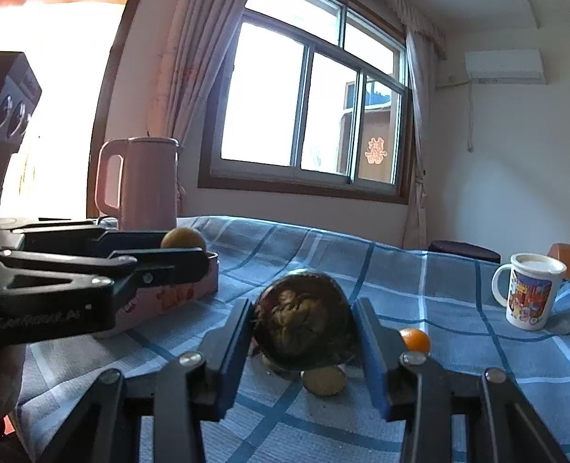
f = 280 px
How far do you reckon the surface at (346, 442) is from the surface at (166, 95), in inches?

51 in

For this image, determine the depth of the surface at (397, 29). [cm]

188 cm

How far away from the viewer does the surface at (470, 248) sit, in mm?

1903 mm

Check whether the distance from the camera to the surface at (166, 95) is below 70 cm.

no

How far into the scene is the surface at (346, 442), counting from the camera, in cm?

14 cm

